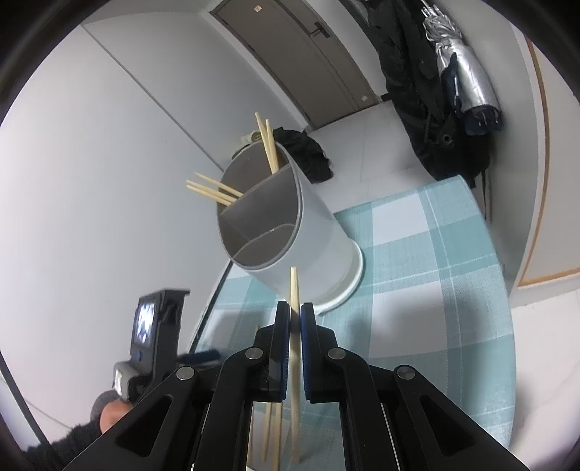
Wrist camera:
depth at the surface at x=199, y=247 (inches): 45.3
Distance (the surface at x=272, y=84, the surface at x=286, y=118) (inches): 17.8
the surface at x=456, y=122 z-depth (inches): 10.0
